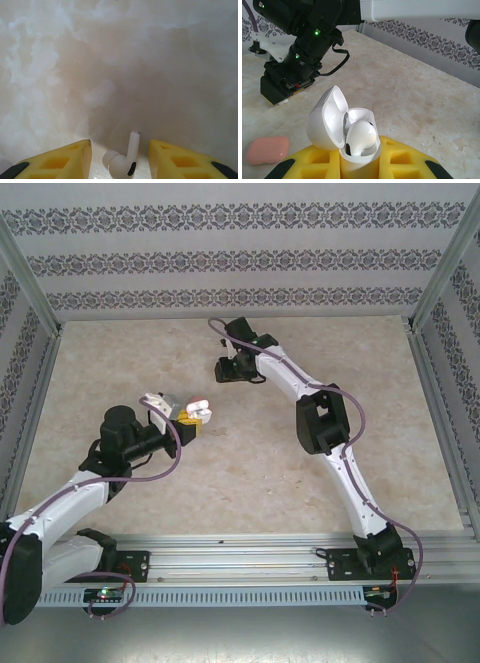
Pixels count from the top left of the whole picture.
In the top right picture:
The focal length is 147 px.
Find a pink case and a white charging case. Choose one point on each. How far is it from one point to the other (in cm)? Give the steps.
Pink case: at (267, 150), depth ≈ 23.8 cm
White charging case: at (339, 127), depth ≈ 7.8 cm
Difference across the image ≈ 16.0 cm
Depth difference = 23.8 - 7.8 = 16.0 cm
Straight-line distance = √(difference across the image² + depth difference²) = √(16.0² + 16.0²) = 22.6 cm
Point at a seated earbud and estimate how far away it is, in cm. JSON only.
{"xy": [361, 136], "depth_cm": 7.0}
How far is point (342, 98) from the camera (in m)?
0.108
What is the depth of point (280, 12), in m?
0.219
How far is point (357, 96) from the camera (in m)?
0.406
